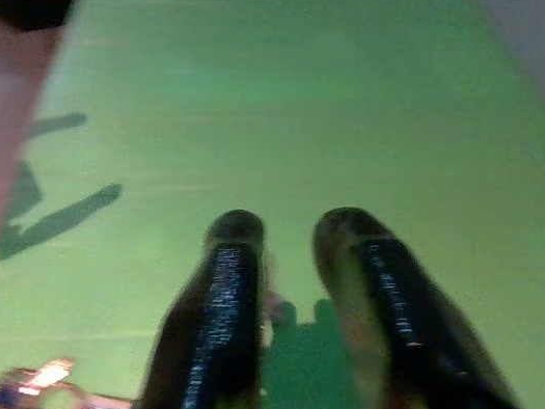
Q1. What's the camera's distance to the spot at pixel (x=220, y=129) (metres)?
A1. 0.304 metres

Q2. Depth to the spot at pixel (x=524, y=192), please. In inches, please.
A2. 11.7 inches

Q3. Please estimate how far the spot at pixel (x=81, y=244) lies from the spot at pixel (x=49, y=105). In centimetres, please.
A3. 12.7 centimetres

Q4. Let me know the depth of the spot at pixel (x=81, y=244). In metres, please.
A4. 0.242 metres

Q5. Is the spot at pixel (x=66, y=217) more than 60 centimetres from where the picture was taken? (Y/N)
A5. N

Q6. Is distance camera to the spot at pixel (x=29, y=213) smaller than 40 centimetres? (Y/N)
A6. Y

